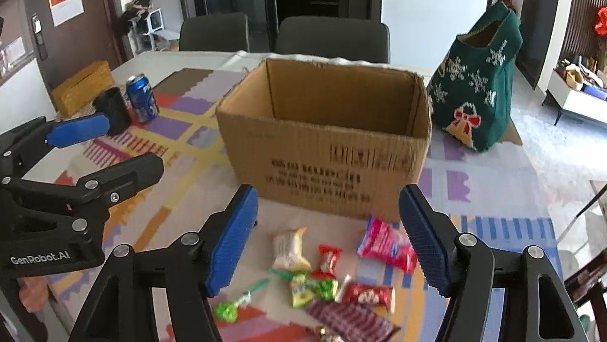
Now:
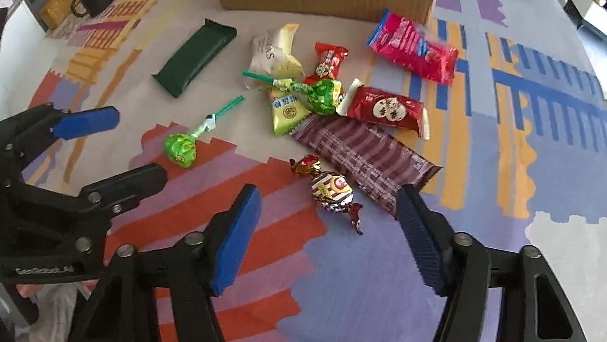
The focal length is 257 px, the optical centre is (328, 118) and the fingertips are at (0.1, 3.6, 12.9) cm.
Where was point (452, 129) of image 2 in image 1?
[412, 301]
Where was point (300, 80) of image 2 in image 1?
[310, 275]
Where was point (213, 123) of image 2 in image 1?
[249, 297]
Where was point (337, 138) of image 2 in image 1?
[335, 313]
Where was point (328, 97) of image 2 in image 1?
[329, 292]
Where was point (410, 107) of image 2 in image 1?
[382, 295]
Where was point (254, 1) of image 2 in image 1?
[269, 195]
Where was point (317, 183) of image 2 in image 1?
[323, 341]
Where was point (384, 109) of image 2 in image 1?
[365, 298]
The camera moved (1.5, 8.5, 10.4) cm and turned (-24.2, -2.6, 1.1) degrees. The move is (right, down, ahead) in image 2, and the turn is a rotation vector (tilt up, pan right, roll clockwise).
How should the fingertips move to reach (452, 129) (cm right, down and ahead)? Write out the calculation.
In image 1: (412, 301)
Lens distortion: too large to triangulate
Depth ~ 17.6 cm
Right of the camera ~ 9.3 cm
Down from the camera ~ 0.8 cm
Offset = (right, down, depth) - fingertips = (9.3, 0.8, 17.6) - (0.1, 3.6, 12.9) = (9.2, -2.8, 4.7) cm
Would the fingertips close on that exact spot? no
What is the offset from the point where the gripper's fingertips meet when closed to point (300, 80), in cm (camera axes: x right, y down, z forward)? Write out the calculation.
In image 1: (310, 275)
Lens distortion: too large to triangulate
Depth ~ 19.9 cm
Right of the camera = (x - centre x) * depth / focal length = (300 - 328) * 19.9 / 257 = -2.2 cm
Down from the camera = (y - centre y) * depth / focal length = (80 - 118) * 19.9 / 257 = -2.9 cm
Offset = (right, down, depth) - fingertips = (-2.2, -2.9, 19.9) - (0.1, 3.6, 12.9) = (-2.3, -6.5, 7.0) cm
Would the fingertips close on that exact spot? no
